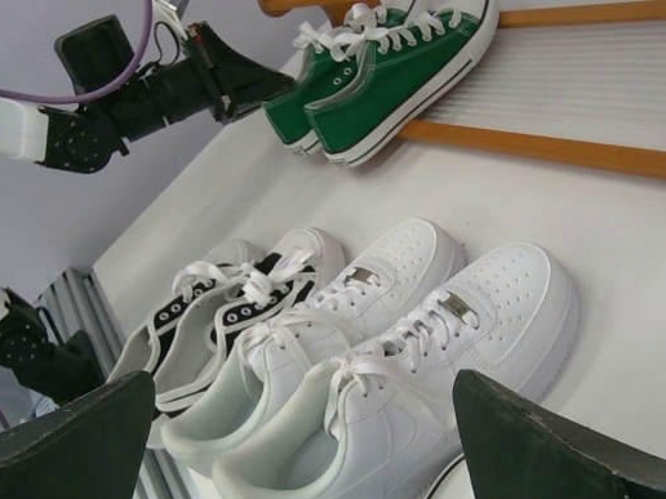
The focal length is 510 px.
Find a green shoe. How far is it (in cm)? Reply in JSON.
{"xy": [411, 63], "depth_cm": 52.6}
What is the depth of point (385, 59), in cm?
51.9
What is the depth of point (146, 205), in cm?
91.5
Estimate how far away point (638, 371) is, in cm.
32.5
